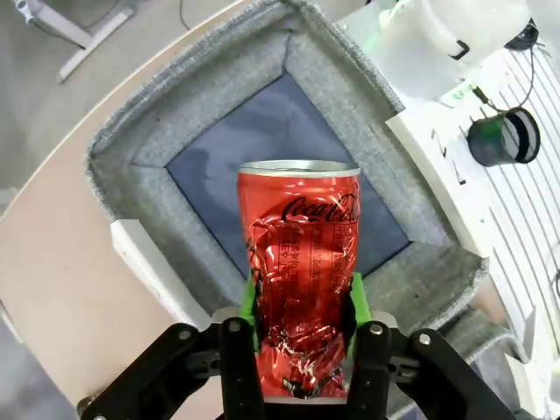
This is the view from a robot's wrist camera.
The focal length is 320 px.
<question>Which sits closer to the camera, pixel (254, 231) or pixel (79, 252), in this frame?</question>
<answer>pixel (254, 231)</answer>
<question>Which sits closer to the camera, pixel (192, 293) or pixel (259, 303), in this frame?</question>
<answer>pixel (259, 303)</answer>
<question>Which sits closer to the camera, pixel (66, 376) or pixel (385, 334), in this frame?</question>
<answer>pixel (385, 334)</answer>
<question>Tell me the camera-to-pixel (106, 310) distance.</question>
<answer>approx. 33.5 centimetres</answer>
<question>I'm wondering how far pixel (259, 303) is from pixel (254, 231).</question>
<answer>approx. 3.1 centimetres</answer>
